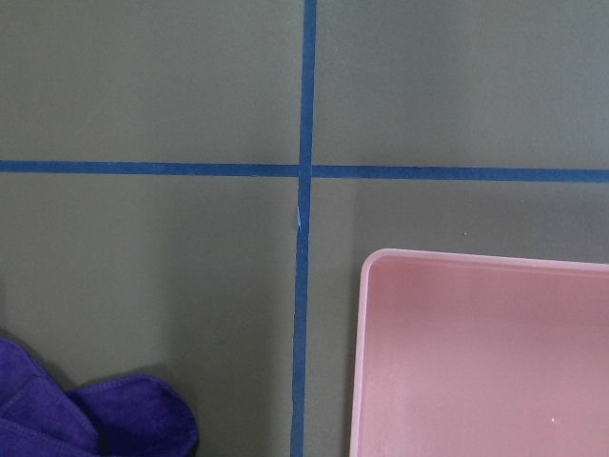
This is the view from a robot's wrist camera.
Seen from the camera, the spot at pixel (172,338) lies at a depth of 359mm.
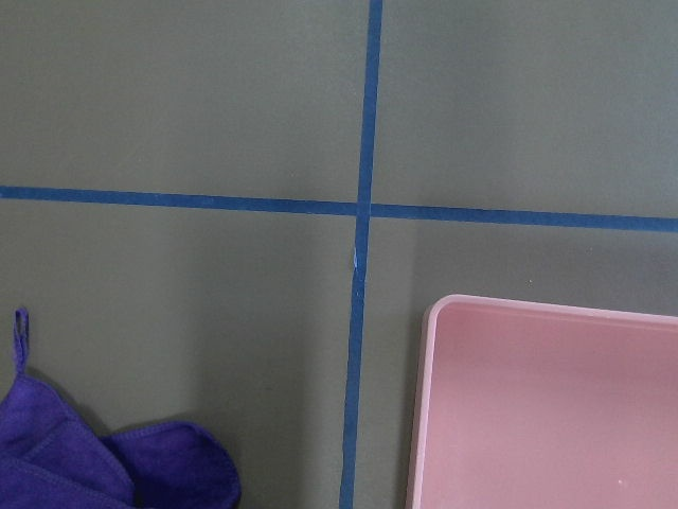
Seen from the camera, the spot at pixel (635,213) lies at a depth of 362mm.
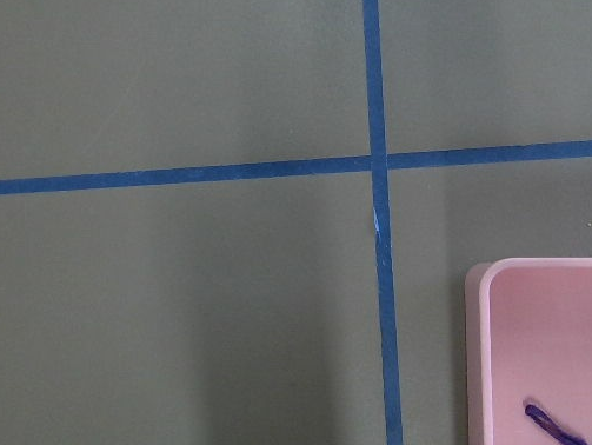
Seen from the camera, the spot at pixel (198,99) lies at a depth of 364mm.
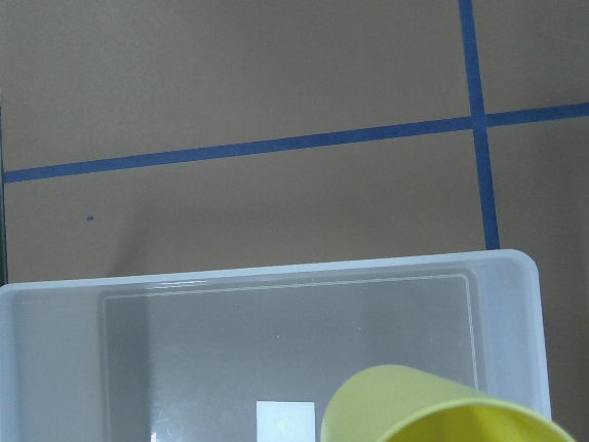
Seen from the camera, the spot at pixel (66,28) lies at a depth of 414mm.
